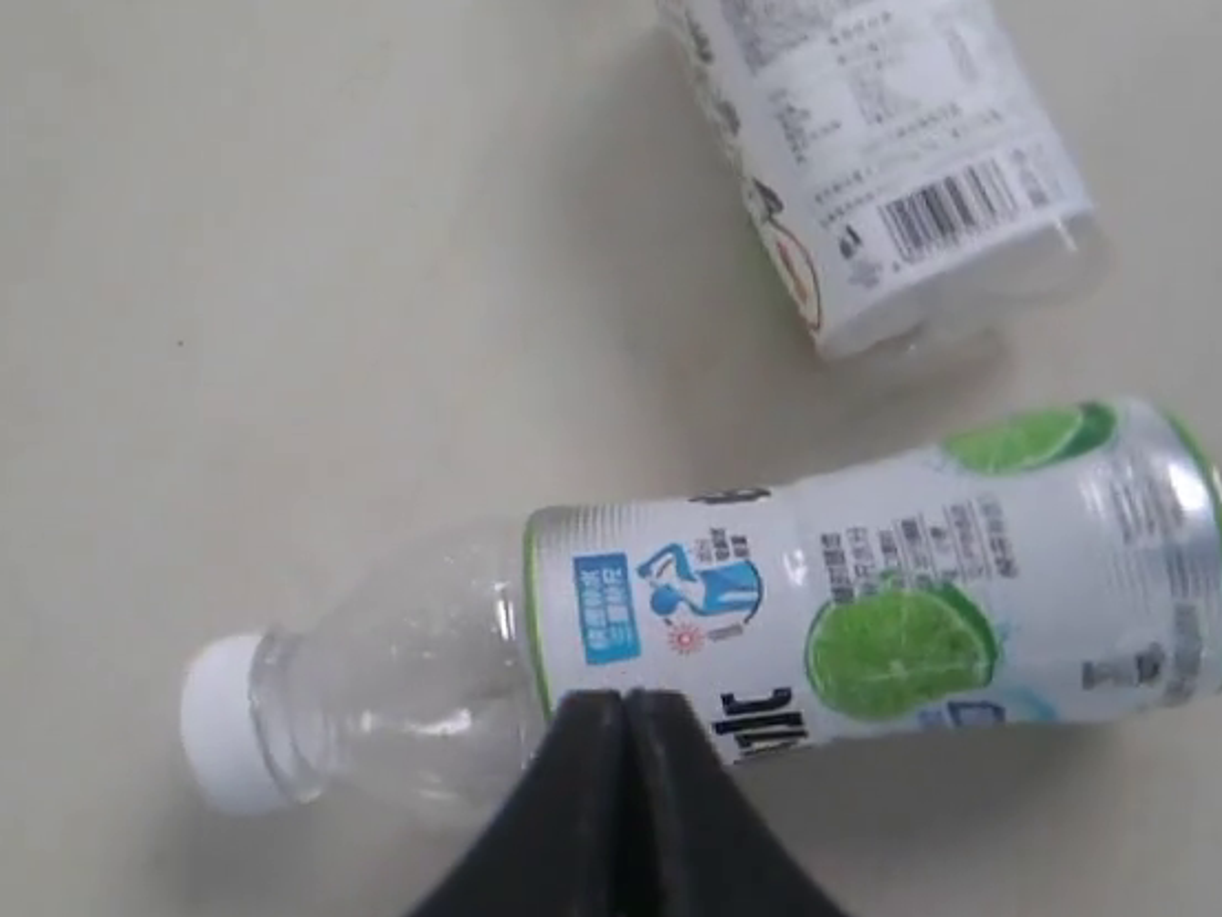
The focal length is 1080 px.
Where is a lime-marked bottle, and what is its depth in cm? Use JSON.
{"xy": [1048, 564], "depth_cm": 21.1}
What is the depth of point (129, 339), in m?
0.310
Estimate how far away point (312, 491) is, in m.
0.301
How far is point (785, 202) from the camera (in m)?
0.235
